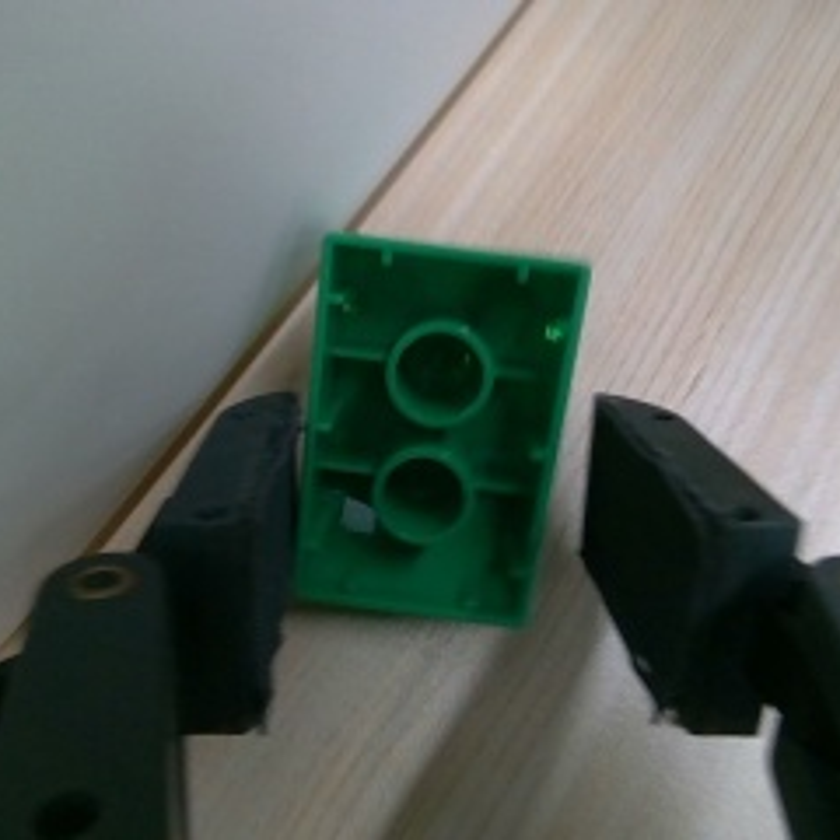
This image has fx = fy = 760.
- How wide must the gripper open to fit around the green rectangular plastic brick located at (446,323)? (in centimeters)
= 2.9
- How long do you think the green rectangular plastic brick located at (446,323) is? (in centimeters)
= 4.6
- Need depth of the green rectangular plastic brick located at (446,323) from the camera. (in centimeters)
= 8.8
